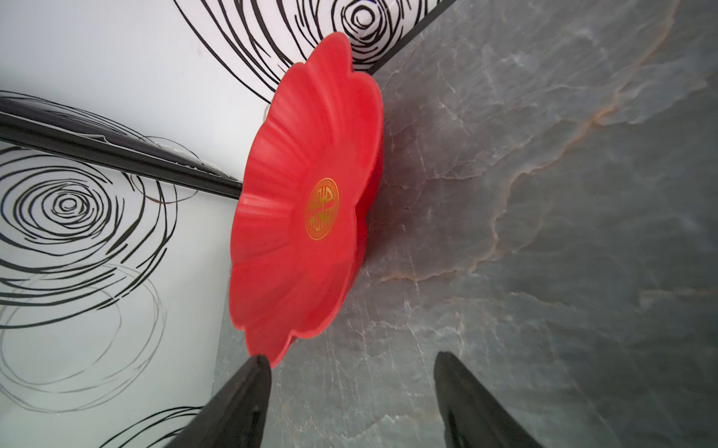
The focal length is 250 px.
The gold emblem or the red fruit bowl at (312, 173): which one is nearer the fingertips? Tell me briefly. -> Looks like the gold emblem.
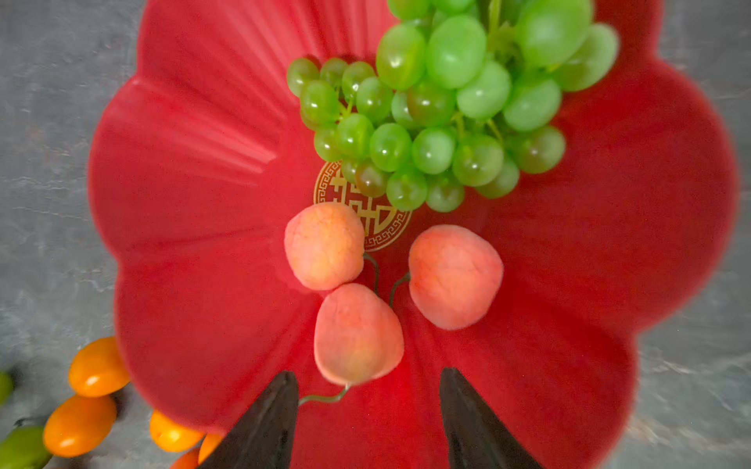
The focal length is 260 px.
The peach at (455, 261) or the gold emblem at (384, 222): which one is nearer the fingertips? Tell me briefly. -> Looks like the peach.
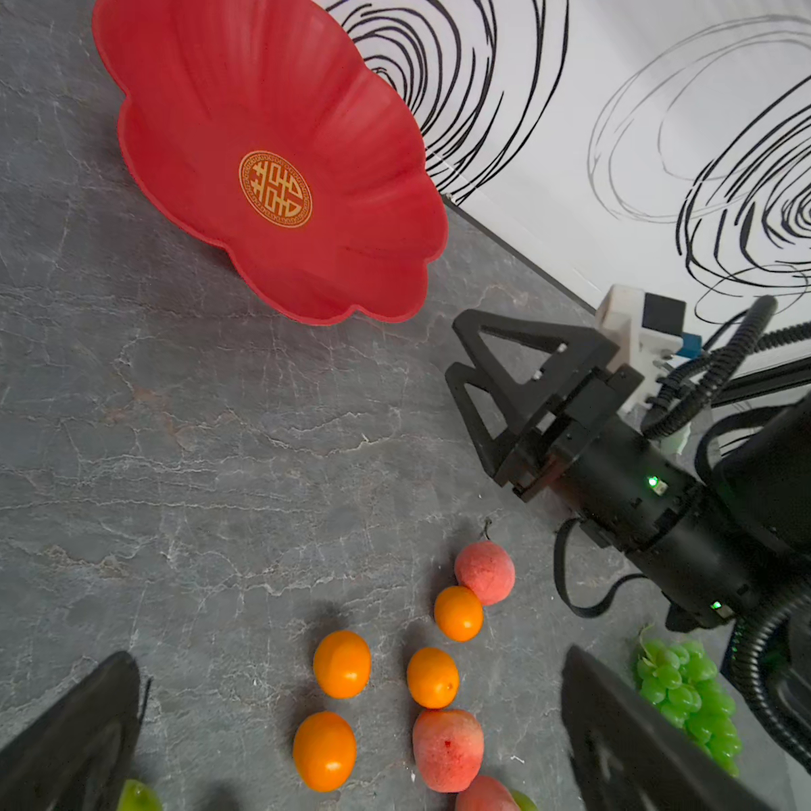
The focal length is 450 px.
The gold emblem or the tangerine at (458, 609): which one is nearer the fingertips? Tell me briefly. -> Looks like the tangerine.
